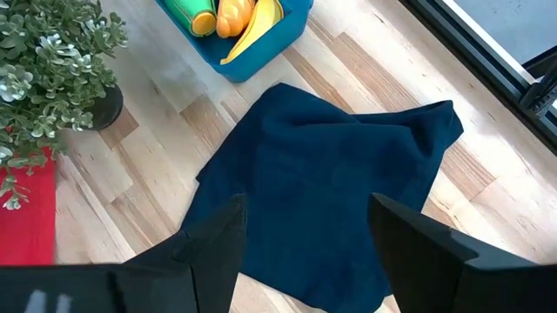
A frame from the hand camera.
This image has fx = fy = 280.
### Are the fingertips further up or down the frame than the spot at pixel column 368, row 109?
In the frame, the fingertips appear further down.

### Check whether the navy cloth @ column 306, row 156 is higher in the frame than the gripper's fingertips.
Yes.

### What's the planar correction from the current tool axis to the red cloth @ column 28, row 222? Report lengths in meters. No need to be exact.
Aligning the claw with the red cloth @ column 28, row 222 in the gripper's own frame takes 0.29 m to the left and 0.11 m down.

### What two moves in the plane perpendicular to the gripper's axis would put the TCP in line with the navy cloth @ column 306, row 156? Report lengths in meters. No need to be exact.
Shift 0.01 m to the right and 0.04 m down.

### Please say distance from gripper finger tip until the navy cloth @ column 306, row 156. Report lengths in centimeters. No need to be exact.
Roughly 18 cm.

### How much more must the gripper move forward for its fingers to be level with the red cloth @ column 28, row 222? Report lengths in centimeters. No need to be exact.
16 cm or so.

